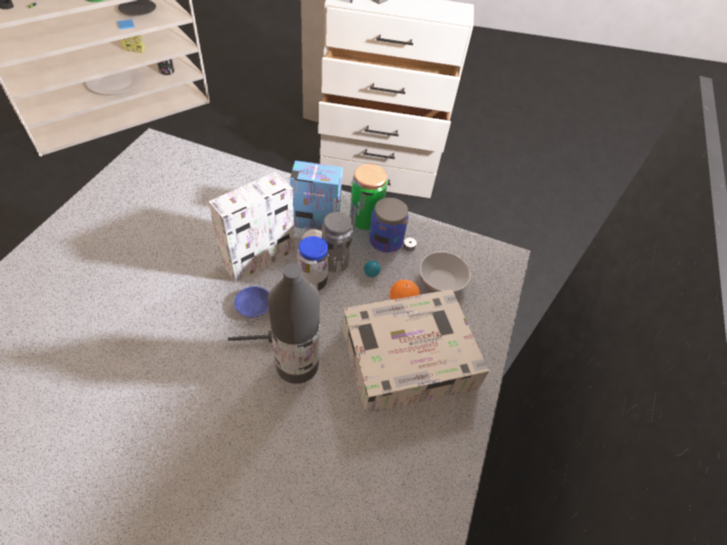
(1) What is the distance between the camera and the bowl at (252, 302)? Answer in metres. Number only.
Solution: 1.112
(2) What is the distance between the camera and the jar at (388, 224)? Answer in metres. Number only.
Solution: 1.161
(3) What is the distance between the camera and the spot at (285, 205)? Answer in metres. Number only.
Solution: 1.082
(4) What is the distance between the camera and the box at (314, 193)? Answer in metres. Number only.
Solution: 1.168
